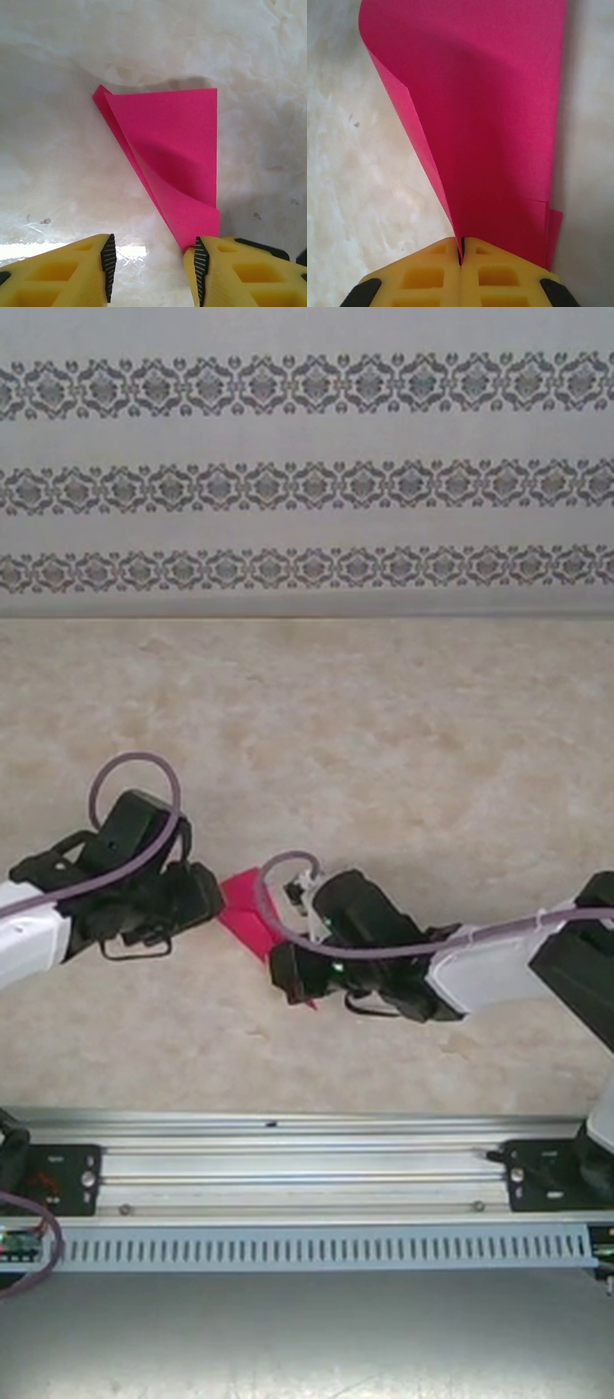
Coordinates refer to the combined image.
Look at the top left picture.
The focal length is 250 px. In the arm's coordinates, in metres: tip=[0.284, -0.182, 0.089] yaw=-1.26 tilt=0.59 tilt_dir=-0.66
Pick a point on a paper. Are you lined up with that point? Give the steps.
Paper: pixel (177, 147)
Going straight down, the gripper lands at: (97, 194)
Error right in the picture ≈ 0.054 m
Error up in the picture ≈ 0.029 m
Picture right, in the arm's axes = (cos(yaw), sin(yaw)) = (cos(-1.26), sin(-1.26)) = (0.306, -0.952)
Picture up, in the arm's axes = (-sin(yaw), cos(yaw)) = (0.952, 0.306)
Move = error right × picture right + error up × picture up = 0.054 × (0.306, -0.952) + 0.029 × (0.952, 0.306) = (0.044, -0.043) m
Target = tip + move = (0.284, -0.182) + (0.044, -0.043) = (0.328, -0.225) m
Length of the move = √(0.044² + (-0.043)²) = 0.062 m
Lined up (within 0.02 m)? 0.062 ≥ 0.02, so no
